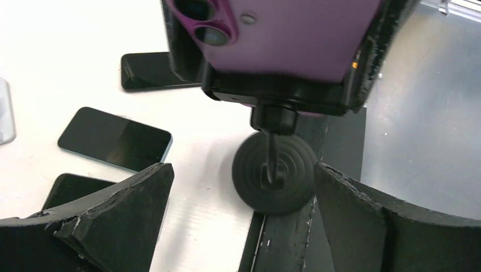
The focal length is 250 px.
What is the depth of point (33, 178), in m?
0.319
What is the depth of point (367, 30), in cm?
8.1
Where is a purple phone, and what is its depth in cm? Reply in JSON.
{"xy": [294, 38], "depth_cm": 9.3}
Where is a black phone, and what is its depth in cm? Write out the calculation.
Position in the image: (105, 137)
Edge pixels: (67, 126), (166, 155)
Size in the image = sqrt((166 - 67)^2 + (155 - 126)^2) = 103 px
Physical size ≈ 14.8 cm
Distance = focal length * physical size / size in the image = 250 * 14.8 / 103 = 35.9 cm
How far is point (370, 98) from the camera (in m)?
0.451
